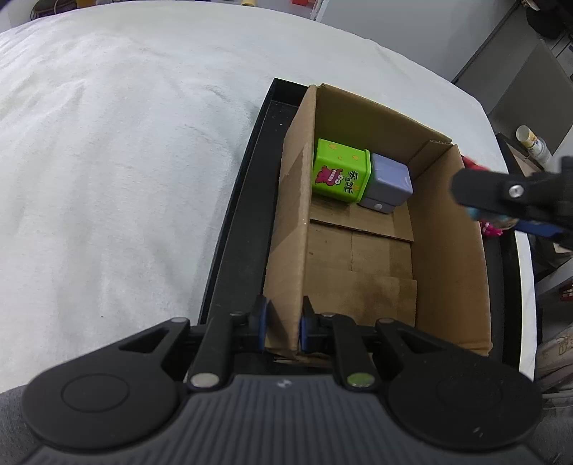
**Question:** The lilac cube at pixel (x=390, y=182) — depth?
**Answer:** Around 0.218 m

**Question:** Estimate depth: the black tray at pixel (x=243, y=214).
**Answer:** Around 0.228 m

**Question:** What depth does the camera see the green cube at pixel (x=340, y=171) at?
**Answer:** Around 0.208 m

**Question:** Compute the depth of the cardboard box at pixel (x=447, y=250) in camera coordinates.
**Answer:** Around 0.196 m

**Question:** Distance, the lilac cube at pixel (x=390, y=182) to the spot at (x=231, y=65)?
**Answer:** Around 0.276 m

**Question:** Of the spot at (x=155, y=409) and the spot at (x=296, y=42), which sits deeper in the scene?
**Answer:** The spot at (x=296, y=42)

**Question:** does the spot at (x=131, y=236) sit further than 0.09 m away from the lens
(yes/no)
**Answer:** Yes

